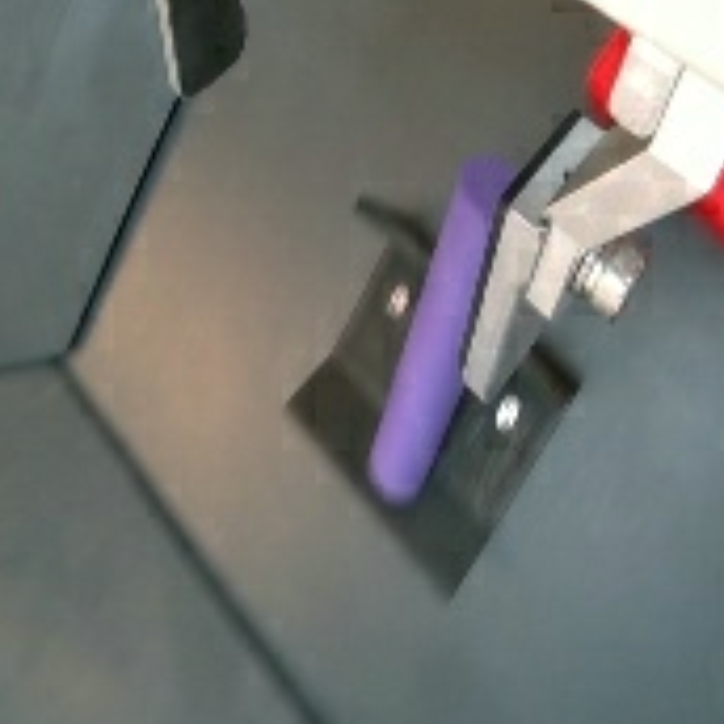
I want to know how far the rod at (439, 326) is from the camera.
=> approximately 11.3 in
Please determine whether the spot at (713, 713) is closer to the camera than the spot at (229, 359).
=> yes
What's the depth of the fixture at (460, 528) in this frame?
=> approximately 14.4 in
